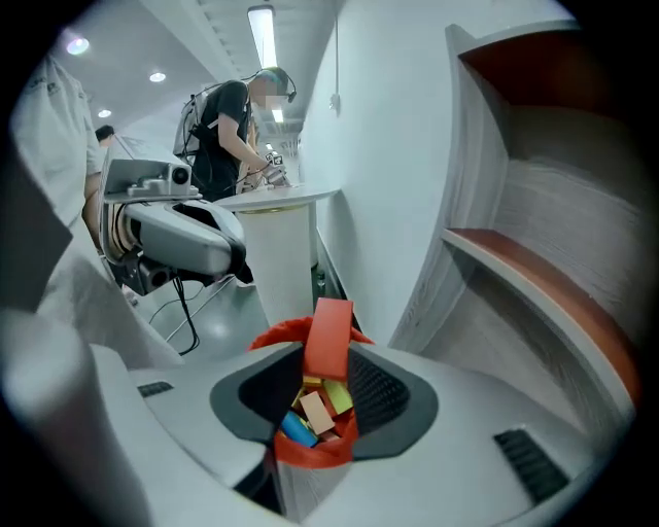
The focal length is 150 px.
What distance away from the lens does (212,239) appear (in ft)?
0.271

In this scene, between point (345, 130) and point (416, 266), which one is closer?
point (416, 266)

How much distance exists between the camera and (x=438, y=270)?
0.185 m

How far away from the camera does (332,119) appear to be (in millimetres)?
896

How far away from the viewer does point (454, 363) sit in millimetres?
242

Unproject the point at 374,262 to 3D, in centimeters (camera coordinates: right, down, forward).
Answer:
(17.6, 0.5, 60.2)

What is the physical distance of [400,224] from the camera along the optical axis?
1.373 ft

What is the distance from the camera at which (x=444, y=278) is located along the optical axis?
0.198 m

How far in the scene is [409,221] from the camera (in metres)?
0.378

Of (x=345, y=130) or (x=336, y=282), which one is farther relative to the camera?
(x=336, y=282)

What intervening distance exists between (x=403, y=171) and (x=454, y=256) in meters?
0.306

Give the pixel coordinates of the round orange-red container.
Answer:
[314,456]

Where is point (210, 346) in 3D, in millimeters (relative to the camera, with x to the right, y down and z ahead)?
(-706, 501, 714)

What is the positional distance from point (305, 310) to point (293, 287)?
170mm

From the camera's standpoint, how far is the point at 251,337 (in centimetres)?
80.5

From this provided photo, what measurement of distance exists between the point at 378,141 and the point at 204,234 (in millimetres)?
595

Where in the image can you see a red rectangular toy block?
(330, 332)

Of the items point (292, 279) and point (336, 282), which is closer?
point (292, 279)

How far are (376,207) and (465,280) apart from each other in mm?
400
